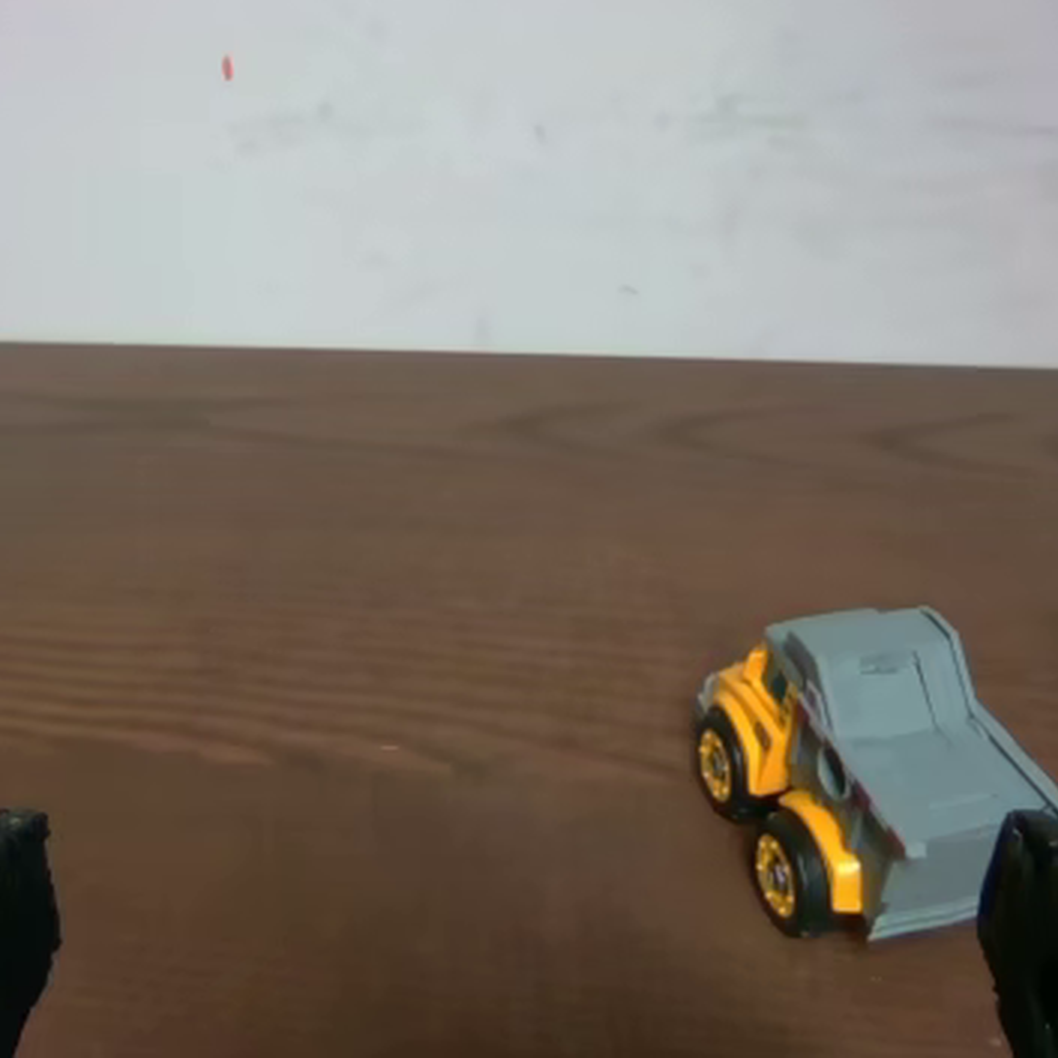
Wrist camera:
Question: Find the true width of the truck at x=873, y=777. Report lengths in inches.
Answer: ~3.0 in

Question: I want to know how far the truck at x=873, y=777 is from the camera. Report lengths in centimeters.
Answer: ~24.1 cm

